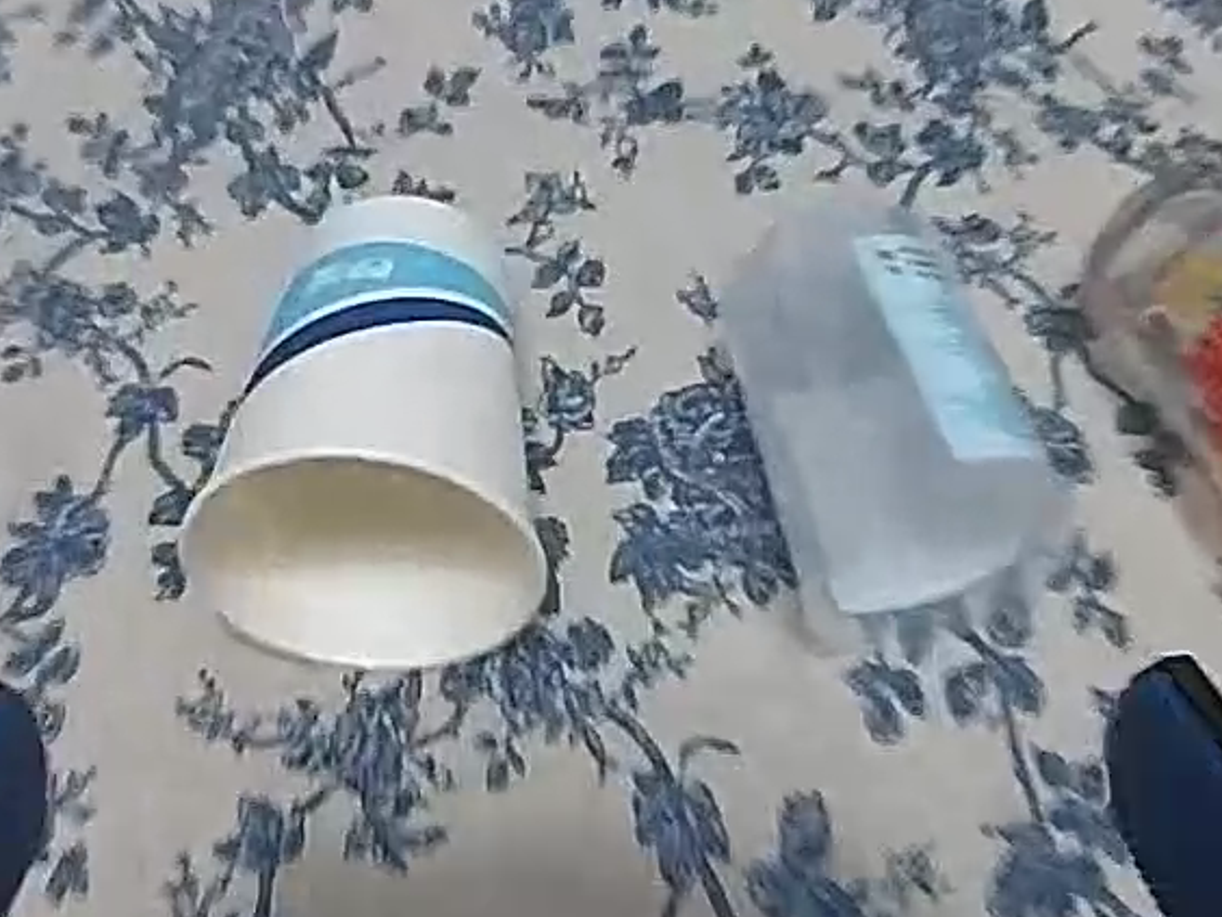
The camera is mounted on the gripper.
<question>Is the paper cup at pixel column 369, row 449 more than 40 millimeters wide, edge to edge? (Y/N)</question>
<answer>Y</answer>
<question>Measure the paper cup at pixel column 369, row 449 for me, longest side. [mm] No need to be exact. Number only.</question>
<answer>98</answer>
